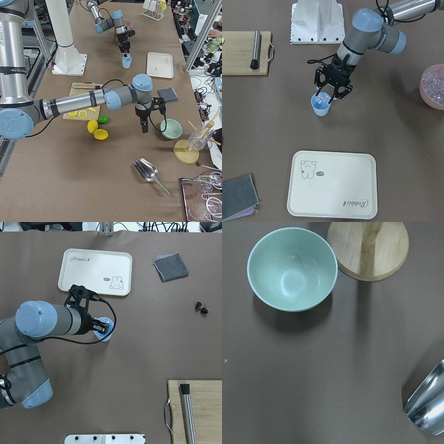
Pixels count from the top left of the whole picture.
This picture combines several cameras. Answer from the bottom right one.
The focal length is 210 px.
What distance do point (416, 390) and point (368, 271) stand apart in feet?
0.704

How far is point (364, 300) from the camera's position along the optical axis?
0.378 metres

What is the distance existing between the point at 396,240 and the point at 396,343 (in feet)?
0.614

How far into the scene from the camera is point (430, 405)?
338 millimetres

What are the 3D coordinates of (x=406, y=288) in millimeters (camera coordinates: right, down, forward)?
(133, -80, 386)

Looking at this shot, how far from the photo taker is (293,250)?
1.169 feet

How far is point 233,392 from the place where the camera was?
1.116ft

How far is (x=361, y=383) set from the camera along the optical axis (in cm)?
35.5

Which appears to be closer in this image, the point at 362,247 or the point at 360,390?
the point at 360,390

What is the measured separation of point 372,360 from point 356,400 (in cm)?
7.2

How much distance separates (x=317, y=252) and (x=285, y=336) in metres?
0.148

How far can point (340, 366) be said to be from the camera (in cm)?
35.7

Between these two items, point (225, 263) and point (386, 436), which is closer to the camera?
point (386, 436)

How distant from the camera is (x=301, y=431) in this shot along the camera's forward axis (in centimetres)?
33.7

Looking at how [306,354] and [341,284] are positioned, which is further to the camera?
[341,284]

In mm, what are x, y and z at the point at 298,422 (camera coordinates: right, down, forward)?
(-55, 141, 339)

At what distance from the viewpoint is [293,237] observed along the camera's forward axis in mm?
342

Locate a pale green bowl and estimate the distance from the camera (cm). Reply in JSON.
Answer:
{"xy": [293, 268], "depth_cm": 36.7}
